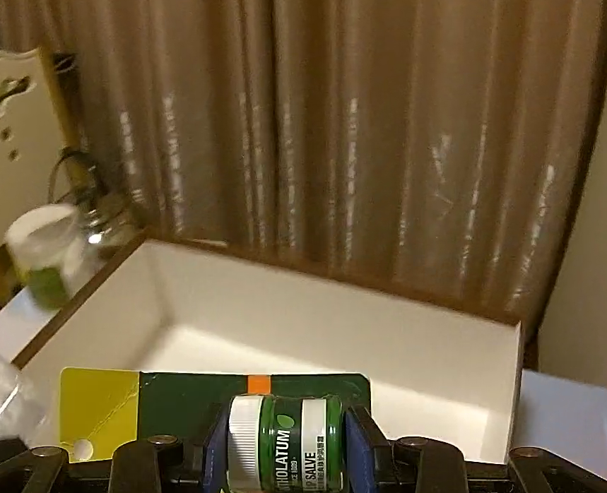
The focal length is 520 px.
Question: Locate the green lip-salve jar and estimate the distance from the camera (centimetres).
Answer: (287, 450), 12.6 cm

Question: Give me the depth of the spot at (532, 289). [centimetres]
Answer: It's roughly 136.9 cm from the lens.

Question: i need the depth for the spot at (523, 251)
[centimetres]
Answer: Maybe 133.8 cm.

